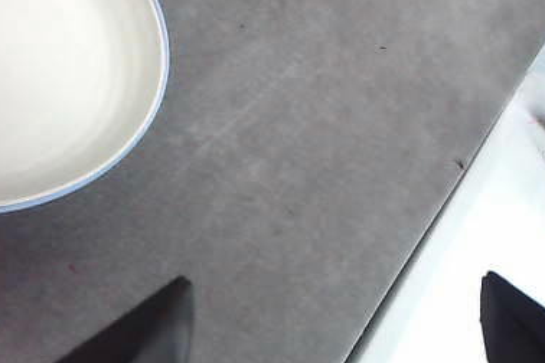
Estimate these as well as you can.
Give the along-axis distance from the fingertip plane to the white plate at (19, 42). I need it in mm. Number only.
230

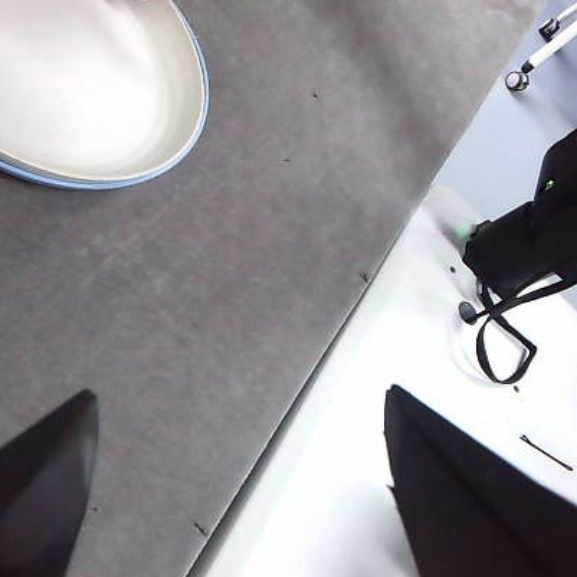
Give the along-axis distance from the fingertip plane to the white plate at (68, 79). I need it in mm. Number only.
328

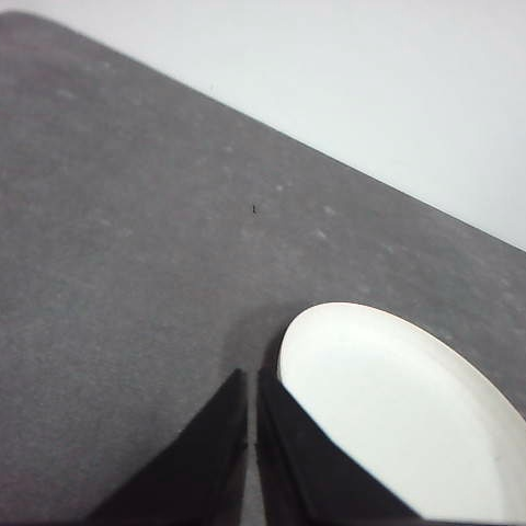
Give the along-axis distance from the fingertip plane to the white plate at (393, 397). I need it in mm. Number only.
189

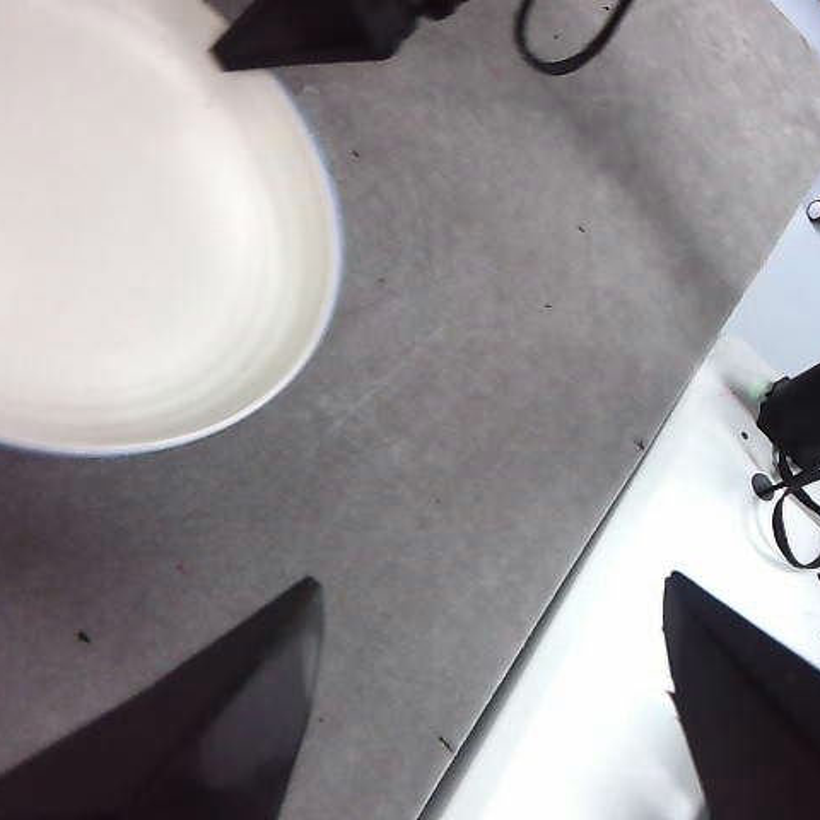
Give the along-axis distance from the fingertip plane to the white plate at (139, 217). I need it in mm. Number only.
214

